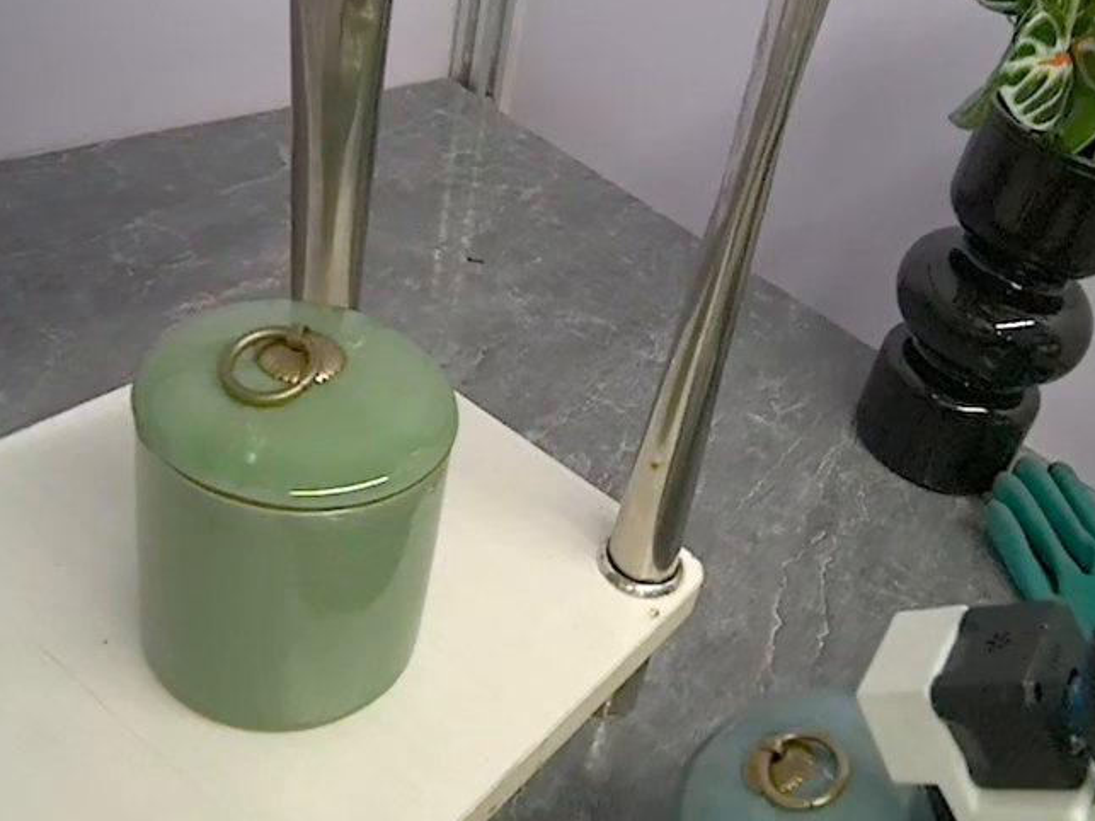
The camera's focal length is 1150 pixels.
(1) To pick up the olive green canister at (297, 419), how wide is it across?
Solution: 0.07 m
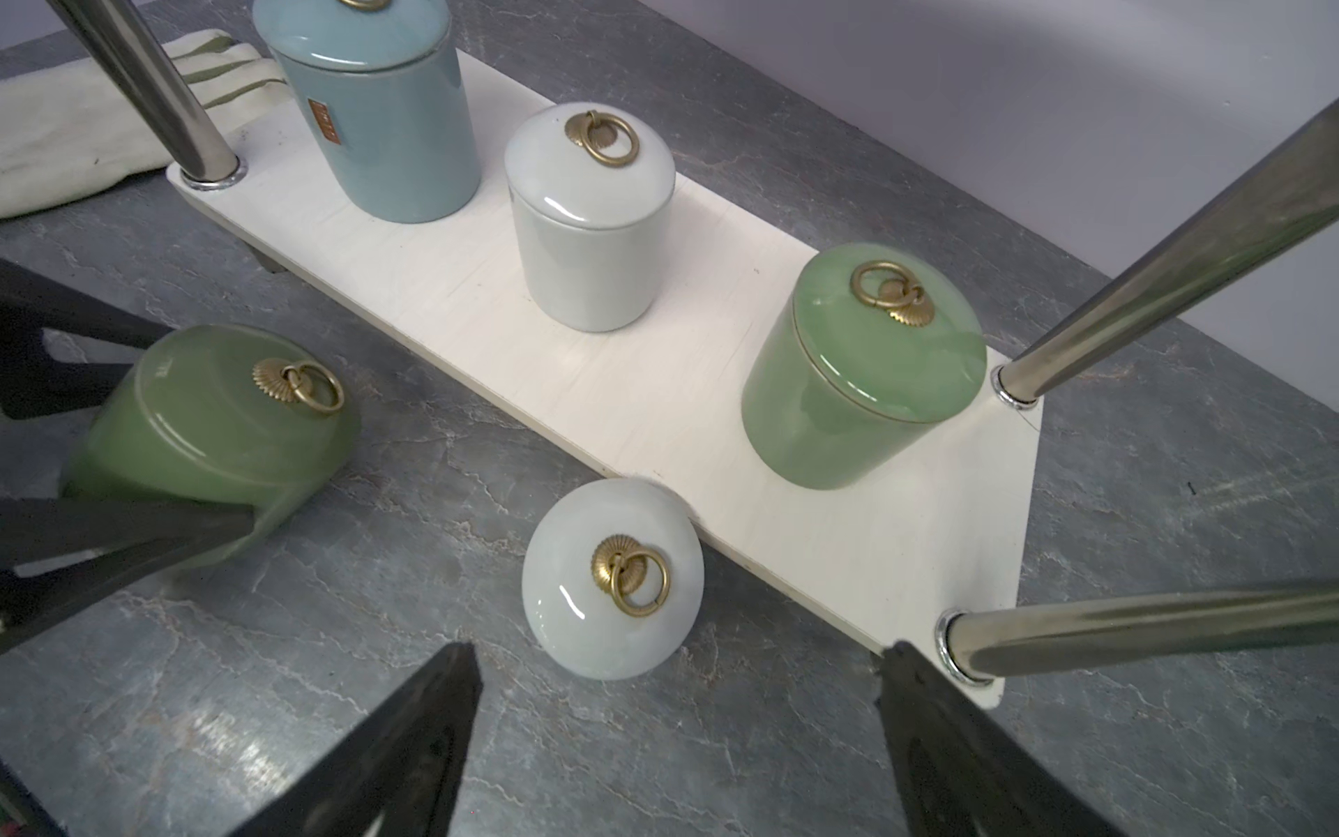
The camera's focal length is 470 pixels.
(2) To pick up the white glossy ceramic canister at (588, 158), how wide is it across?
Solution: 0.07 m
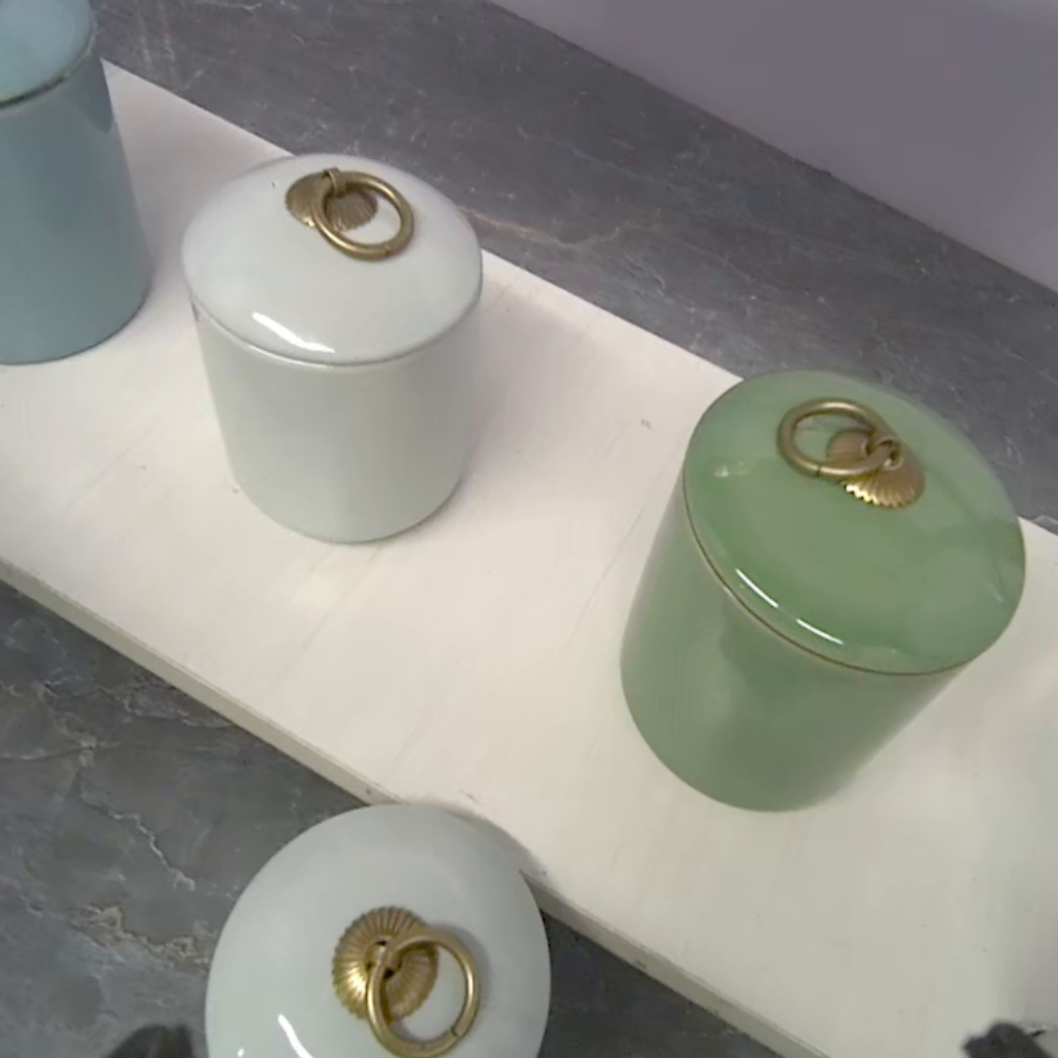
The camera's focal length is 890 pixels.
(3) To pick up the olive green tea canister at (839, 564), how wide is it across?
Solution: 0.07 m
